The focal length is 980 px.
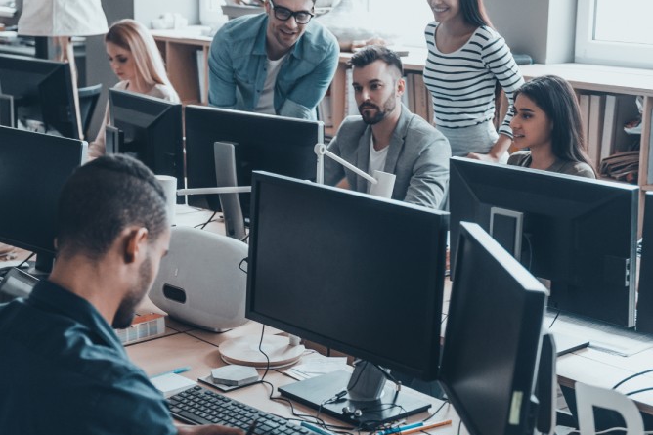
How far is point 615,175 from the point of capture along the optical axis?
12.2ft

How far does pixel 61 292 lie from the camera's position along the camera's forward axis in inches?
57.1

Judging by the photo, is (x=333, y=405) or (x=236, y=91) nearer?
(x=333, y=405)

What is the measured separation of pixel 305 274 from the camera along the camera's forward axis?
6.52 feet

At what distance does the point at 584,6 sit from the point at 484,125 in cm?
90

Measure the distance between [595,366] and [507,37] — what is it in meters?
2.28

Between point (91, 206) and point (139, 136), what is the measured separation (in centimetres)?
161

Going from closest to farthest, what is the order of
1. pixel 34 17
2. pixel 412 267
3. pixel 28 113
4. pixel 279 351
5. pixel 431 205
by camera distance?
1. pixel 412 267
2. pixel 279 351
3. pixel 431 205
4. pixel 28 113
5. pixel 34 17

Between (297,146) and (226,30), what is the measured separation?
1.17 meters

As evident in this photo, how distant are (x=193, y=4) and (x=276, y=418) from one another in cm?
441

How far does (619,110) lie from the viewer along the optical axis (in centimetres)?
370

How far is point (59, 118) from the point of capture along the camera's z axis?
3573mm

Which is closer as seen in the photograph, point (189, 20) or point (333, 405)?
point (333, 405)

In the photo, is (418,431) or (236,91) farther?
(236,91)

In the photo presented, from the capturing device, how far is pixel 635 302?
2188 mm

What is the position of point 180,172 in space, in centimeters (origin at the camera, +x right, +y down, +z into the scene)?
(-44, -14, 296)

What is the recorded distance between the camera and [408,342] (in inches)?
71.2

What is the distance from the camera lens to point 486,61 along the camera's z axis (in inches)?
139

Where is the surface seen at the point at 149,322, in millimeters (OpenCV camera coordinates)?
(-427, 252, 2363)

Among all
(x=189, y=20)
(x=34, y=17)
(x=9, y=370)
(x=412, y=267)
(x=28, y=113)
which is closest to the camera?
(x=9, y=370)

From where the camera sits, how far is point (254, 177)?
2.05 m

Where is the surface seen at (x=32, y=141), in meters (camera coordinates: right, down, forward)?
(-0.79, -0.21, 2.65)

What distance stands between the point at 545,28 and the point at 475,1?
636 millimetres
